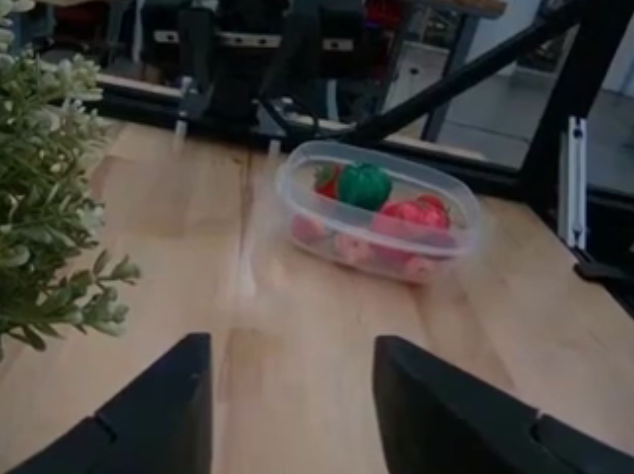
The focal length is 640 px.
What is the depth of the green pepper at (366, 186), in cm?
54.2
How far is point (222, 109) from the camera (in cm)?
72.1
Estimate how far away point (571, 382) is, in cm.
42.6
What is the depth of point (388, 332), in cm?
43.2
